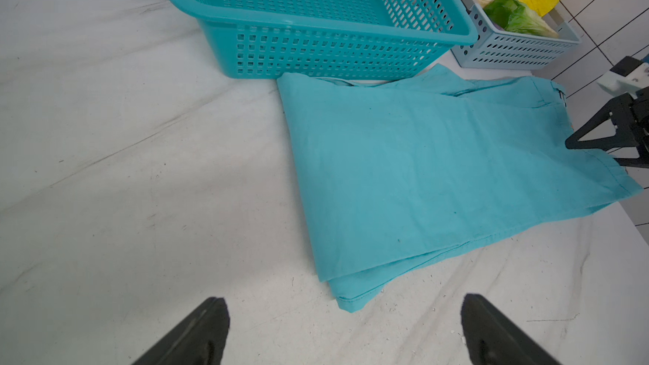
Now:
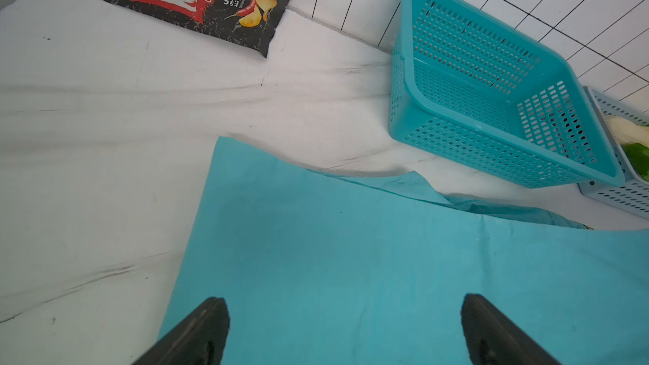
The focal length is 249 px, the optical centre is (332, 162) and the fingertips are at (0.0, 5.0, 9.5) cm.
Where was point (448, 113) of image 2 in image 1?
[243, 15]
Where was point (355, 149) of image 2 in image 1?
[176, 106]
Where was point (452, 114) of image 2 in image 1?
[249, 16]
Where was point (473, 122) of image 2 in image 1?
[283, 18]
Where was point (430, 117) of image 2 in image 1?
[235, 30]
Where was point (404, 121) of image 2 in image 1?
[221, 49]
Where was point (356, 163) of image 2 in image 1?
[180, 123]
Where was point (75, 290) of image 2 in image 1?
out of view
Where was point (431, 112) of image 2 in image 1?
[222, 20]
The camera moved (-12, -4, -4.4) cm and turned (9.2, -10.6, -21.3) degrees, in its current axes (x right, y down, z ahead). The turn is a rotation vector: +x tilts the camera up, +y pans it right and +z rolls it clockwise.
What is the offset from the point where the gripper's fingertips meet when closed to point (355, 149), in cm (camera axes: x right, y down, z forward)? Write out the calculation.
In image 1: (176, 106)
Lens distortion: small
With the camera's turn undone = (176, 106) rotated by (-9.2, 10.6, 21.3) degrees = (257, 110)
Disparity in x = 257 − 355 = -98 px
Pixels from centre = 257 − 332 = -75 px
Depth = (focal length × move right − pixels from centre × move ahead) / disparity = (249 × (-12) − (-75) × (-4.4)) / (-98) = (-2988 − 330) / (-98) = -3318 / (-98) = 33.9 cm
Right of the camera = (x − centre x) × depth / focal length = (355 − 332) × 33.9 / 249 = 3.1 cm
Down from the camera = (y − centre y) × depth / focal length = (149 − 162) × 33.9 / 249 = -1.8 cm
Offset = (right, down, depth) − fingertips = (3.1, -1.8, 33.9) − (0.0, 5.0, 9.5) = (3.1, -6.8, 24.4) cm
Would closing now pinch that exact spot? no
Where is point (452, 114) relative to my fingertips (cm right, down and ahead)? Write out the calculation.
In image 1: (249, 16)
Lens distortion: small
With the camera's turn undone = (249, 16) rotated by (-9.2, 10.6, 21.3) degrees = (346, 58)
Disparity in x = 346 − 452 = -106 px
Pixels from centre = 346 − 332 = 14 px
Depth = (focal length × move right − pixels from centre × move ahead) / disparity = (249 × (-12) − 14 × (-4.4)) / (-106) = (-2988 − (-61.6)) / (-106) = -2926.4 / (-106) = 27.6 cm
Right of the camera ≈ 13.2 cm
Down from the camera ≈ -5.0 cm
Offset = (right, down, depth) − fingertips = (13.2, -5.0, 27.6) − (0.0, 5.0, 9.5) = (13.2, -10.0, 18.1) cm
Would closing now pinch that exact spot? no
